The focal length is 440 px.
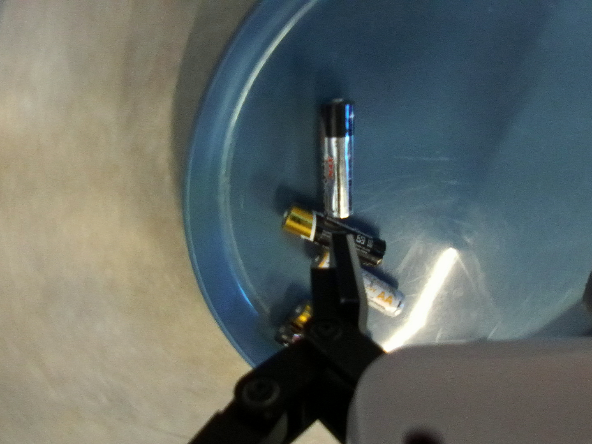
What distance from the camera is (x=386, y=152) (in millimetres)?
194

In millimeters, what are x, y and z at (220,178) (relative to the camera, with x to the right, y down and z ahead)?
(-34, -19, 192)

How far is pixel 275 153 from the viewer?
19.2 cm

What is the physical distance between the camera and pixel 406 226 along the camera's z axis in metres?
0.207

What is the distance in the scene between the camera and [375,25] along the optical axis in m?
0.175

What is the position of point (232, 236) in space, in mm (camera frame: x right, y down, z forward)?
(-30, 7, 205)

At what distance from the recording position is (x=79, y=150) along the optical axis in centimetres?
19.5

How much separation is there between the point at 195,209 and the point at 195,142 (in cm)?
2.9

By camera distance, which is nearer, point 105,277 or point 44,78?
point 44,78

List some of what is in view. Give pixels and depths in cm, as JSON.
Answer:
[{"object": "black-and-gold battery", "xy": [303, 223], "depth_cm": 19.2}, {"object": "silver-and-black battery", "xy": [338, 160], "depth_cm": 18.7}, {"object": "white battery", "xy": [385, 295], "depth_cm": 21.1}]

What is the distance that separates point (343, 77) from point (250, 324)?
125 mm

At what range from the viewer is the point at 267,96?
0.183 metres

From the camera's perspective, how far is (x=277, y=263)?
0.698 ft

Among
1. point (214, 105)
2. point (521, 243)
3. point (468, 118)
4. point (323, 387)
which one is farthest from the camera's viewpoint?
point (521, 243)

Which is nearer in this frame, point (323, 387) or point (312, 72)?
point (323, 387)

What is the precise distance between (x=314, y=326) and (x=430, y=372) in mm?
36

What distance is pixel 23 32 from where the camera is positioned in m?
0.177

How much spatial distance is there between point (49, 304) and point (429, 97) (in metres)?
0.212
